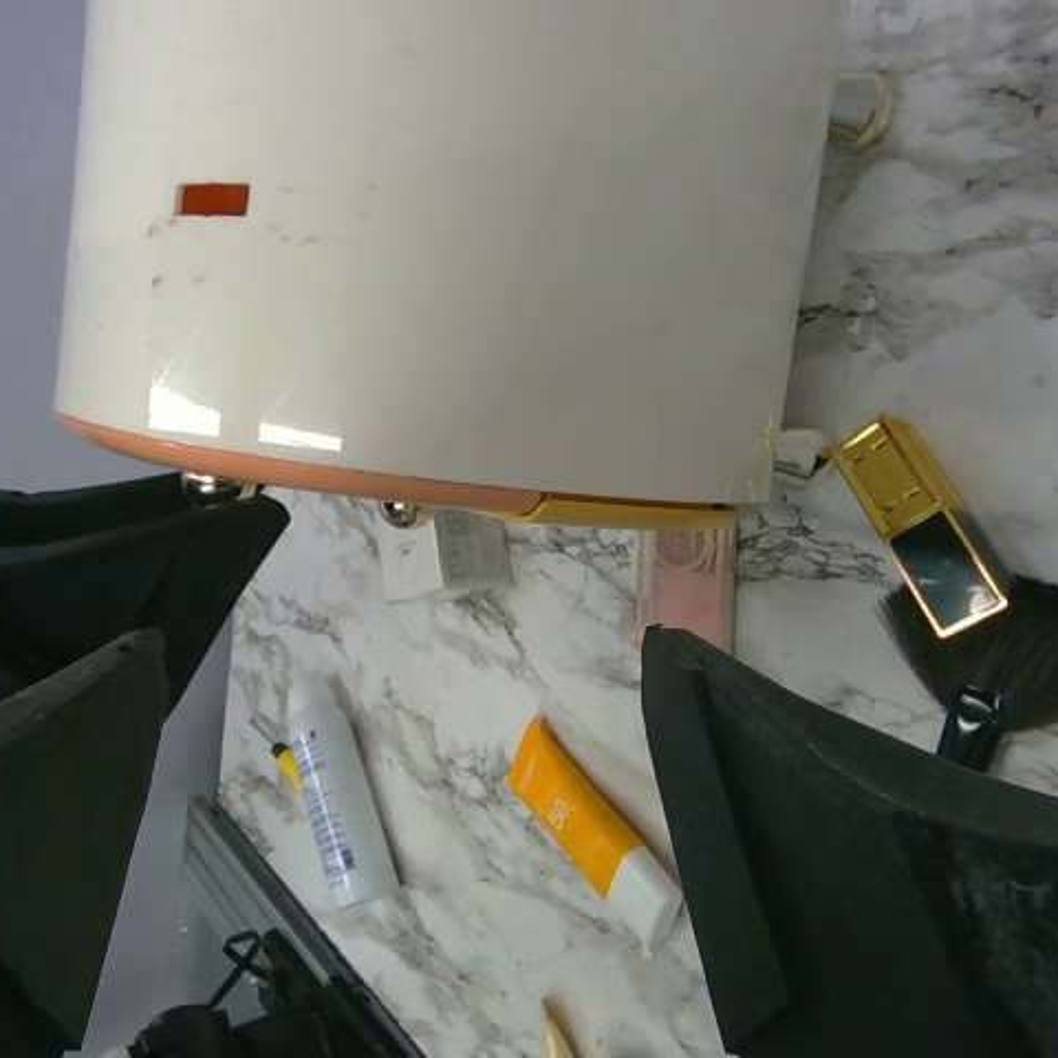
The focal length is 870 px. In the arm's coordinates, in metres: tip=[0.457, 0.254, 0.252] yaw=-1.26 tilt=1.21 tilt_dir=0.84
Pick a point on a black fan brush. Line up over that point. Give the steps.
Black fan brush: pixel (1054, 655)
Spot straight below the gripper: (942, 619)
Offset right in the picture ≈ 0.024 m
Offset up in the picture ≈ -0.012 m
Picture right, in the arm's axes = (cos(yaw), sin(yaw)) = (cos(-1.26), sin(-1.26)) = (0.306, -0.952)
Picture up, in the arm's axes = (-sin(yaw), cos(yaw)) = (0.952, 0.306)
Move = offset right · picture right + offset up · picture up = 0.024 · (0.306, -0.952) + (-0.012) · (0.952, 0.306) = (-0.004, -0.027) m
New position = tip + move = (0.457, 0.254) + (-0.004, -0.027) = (0.453, 0.227) m
Distance to move = √((-0.004)² + (-0.027)²) = 0.027 m
Lined up to begin with (within 0.02 m)? 0.027 ≥ 0.02, so no
